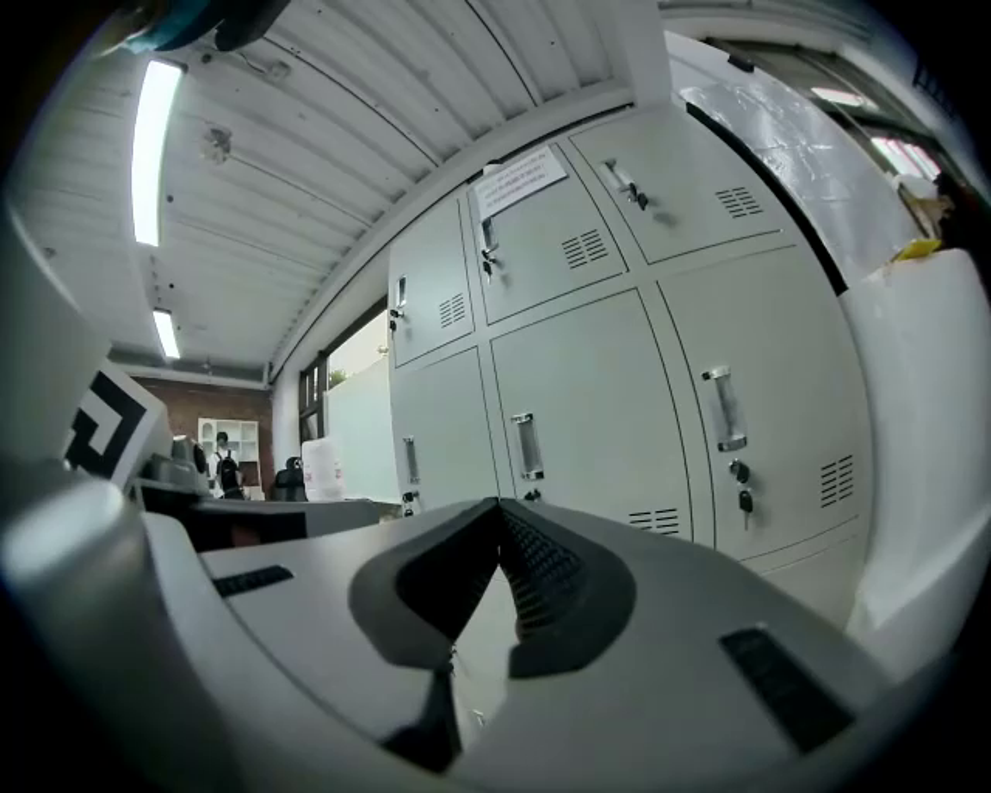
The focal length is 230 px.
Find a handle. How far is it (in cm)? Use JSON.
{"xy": [524, 420], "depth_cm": 39.0}
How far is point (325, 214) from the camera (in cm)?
134.9
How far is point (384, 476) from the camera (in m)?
2.002
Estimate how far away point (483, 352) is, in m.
0.446
